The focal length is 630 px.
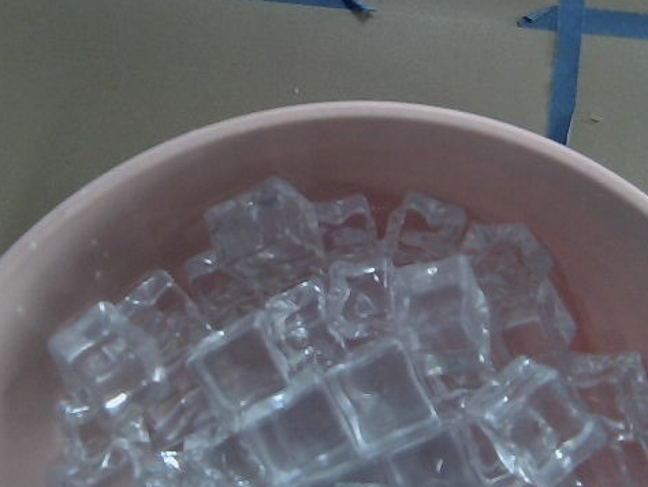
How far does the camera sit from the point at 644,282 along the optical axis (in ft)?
0.508

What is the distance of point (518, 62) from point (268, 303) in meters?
0.138

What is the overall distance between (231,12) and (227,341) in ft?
0.431

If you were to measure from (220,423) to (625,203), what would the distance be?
0.113 metres

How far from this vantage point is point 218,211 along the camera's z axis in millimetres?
168

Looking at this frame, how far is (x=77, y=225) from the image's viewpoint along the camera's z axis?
143 mm

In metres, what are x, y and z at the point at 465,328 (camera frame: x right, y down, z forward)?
(0.037, 0.023, 0.169)

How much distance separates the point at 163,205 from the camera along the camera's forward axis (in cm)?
15.7

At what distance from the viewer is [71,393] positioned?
169 millimetres

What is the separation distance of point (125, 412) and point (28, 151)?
4.55 inches

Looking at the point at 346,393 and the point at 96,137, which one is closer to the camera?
the point at 346,393

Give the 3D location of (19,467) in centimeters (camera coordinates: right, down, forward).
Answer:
(-7.8, 5.8, 16.4)

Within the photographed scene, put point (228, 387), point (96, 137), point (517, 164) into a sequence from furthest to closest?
point (96, 137), point (228, 387), point (517, 164)

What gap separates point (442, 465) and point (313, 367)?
0.041 m

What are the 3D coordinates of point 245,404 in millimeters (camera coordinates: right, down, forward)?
(-21, 42, 167)

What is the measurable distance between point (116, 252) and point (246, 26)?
115 millimetres

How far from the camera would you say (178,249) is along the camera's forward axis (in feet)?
0.583

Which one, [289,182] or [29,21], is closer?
[289,182]

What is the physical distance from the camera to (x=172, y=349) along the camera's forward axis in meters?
0.175

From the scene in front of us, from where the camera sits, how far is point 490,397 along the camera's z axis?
0.166 m

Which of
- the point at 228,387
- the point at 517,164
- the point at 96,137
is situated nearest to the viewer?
the point at 517,164

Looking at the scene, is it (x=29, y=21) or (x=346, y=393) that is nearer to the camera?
(x=346, y=393)

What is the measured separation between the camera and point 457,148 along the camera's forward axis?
0.482ft
